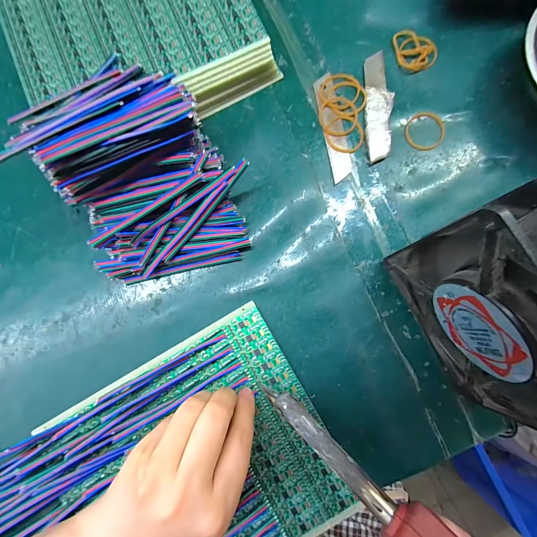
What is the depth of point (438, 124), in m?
0.244
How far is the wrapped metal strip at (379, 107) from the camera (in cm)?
24.7
